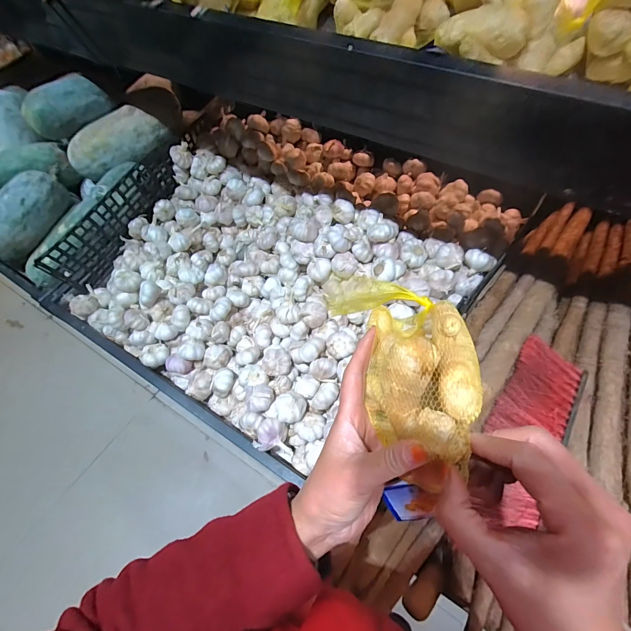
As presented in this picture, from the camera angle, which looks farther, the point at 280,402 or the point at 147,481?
the point at 147,481

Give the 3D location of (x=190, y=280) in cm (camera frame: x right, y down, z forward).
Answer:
(-28.6, -8.0, 73.9)

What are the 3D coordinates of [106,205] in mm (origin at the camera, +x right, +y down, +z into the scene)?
(-471, -247, 727)

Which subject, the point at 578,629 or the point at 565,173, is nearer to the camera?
the point at 578,629

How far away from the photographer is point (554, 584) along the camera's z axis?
0.151 meters

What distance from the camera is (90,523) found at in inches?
53.35

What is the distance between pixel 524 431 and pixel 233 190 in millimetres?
832

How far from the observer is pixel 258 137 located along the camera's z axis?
0.843 metres

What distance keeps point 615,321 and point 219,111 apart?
41.72 inches

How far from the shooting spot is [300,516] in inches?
9.24

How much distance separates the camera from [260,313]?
27.92 inches

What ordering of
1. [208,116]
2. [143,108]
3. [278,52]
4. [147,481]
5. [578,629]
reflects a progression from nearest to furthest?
1. [578,629]
2. [278,52]
3. [143,108]
4. [208,116]
5. [147,481]

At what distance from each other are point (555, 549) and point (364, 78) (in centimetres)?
45.3

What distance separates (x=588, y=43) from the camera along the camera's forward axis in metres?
0.336

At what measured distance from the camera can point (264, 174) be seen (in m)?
0.877

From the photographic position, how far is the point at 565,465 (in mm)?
174

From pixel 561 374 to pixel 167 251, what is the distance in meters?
0.829

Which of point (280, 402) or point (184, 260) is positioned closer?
point (280, 402)

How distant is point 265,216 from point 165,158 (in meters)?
0.299

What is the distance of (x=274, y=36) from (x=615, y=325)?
66.3 centimetres

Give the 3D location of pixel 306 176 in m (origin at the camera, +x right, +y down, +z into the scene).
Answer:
(-0.022, -0.343, 0.801)

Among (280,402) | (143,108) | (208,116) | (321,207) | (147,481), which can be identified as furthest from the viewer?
(147,481)

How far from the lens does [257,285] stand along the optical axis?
746 mm
